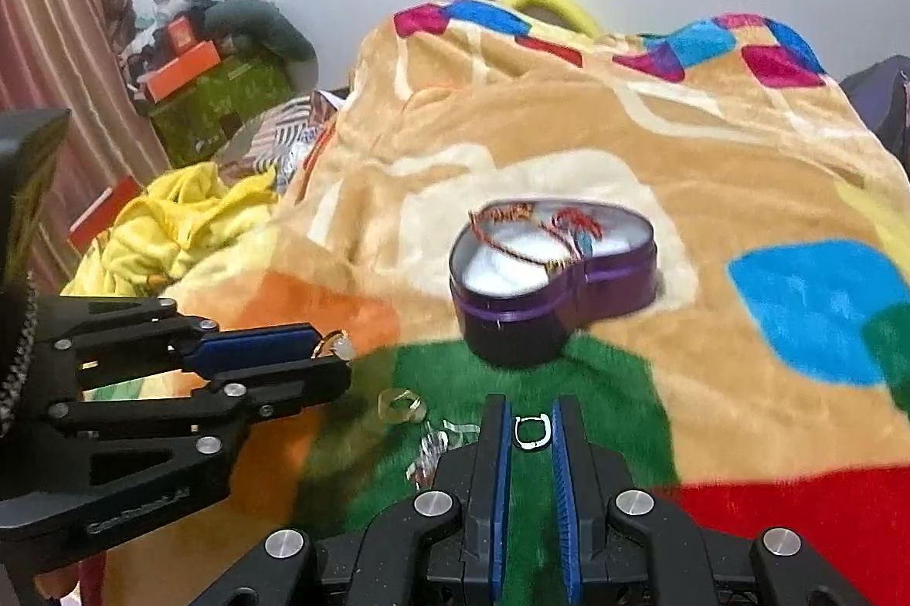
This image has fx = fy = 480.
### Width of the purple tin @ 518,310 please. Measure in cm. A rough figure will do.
10 cm

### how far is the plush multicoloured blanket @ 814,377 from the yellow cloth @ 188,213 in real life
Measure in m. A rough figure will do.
0.76 m

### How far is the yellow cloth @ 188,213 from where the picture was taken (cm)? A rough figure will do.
58 cm

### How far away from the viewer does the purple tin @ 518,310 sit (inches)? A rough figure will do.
8 in

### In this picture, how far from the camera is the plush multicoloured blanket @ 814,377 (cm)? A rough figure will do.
17 cm

